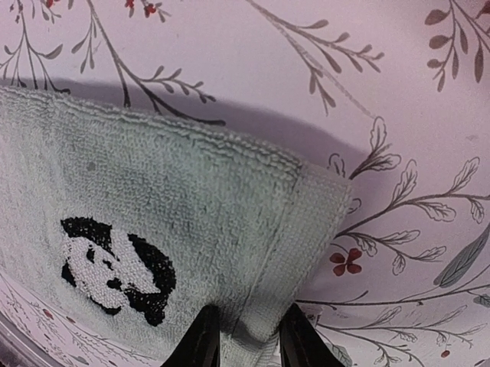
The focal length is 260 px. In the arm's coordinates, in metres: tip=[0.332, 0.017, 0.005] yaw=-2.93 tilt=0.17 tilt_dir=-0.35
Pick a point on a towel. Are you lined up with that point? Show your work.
Towel: at (142, 219)
Spot straight below the gripper: (249, 314)
Error right in the picture ≈ -0.036 m
Error up in the picture ≈ 0.042 m
Picture right, in the arm's axes = (cos(yaw), sin(yaw)) = (cos(-2.93), sin(-2.93)) = (-0.978, -0.210)
Picture up, in the arm's axes = (-sin(yaw), cos(yaw)) = (0.210, -0.978)
Move = error right × picture right + error up × picture up = -0.036 × (-0.978, -0.210) + 0.042 × (0.210, -0.978) = (0.044, -0.034) m
Target = tip + move = (0.332, 0.017) + (0.044, -0.034) = (0.376, -0.017) m
Distance to move = √(0.044² + (-0.034)²) = 0.056 m
Lined up (within 0.02 m)? 0.056 ≥ 0.02, so no
